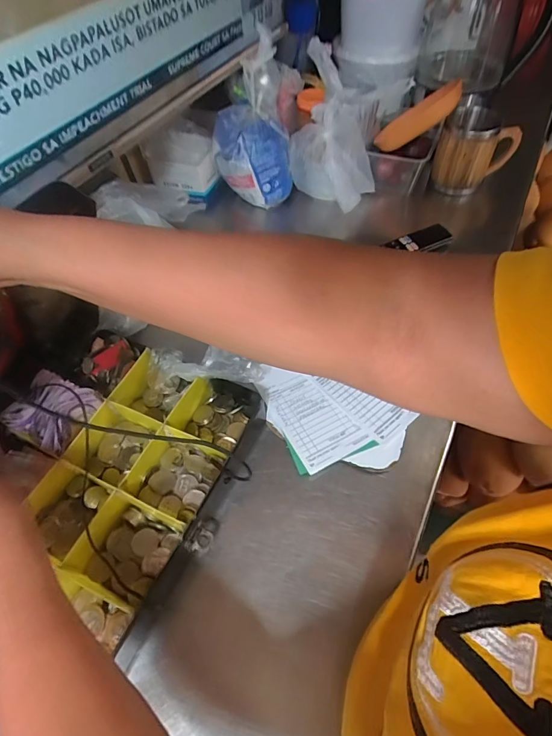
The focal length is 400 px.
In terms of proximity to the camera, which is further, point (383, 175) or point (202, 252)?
point (383, 175)

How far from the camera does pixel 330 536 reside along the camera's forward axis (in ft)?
1.28

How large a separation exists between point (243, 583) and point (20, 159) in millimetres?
464

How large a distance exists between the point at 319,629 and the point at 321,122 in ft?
2.17

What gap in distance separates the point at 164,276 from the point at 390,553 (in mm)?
328

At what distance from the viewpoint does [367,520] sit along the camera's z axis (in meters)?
0.40

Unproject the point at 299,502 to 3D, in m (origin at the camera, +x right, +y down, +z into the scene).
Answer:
(0.024, 0.137, 0.411)

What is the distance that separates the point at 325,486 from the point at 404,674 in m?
0.21

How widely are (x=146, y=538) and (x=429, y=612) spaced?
258 millimetres

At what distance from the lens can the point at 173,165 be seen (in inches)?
25.65

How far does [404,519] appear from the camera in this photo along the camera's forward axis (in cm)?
39.7

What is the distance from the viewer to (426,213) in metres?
0.69

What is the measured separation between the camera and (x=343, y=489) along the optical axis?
0.41m

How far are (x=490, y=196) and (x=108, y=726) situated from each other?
2.676 ft

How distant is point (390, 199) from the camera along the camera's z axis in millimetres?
664

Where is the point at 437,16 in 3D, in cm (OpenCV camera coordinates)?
(39.7, -86.3, 98.3)

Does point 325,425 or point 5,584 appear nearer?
point 5,584

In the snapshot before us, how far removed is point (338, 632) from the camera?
0.35 metres

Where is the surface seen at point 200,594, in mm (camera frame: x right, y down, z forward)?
(-70, 208, 369)

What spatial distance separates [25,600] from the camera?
0.24 m

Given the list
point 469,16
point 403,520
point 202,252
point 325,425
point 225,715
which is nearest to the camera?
point 202,252

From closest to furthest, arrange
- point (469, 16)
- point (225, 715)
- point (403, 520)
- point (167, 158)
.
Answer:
point (225, 715), point (403, 520), point (167, 158), point (469, 16)

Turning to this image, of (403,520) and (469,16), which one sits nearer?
(403,520)
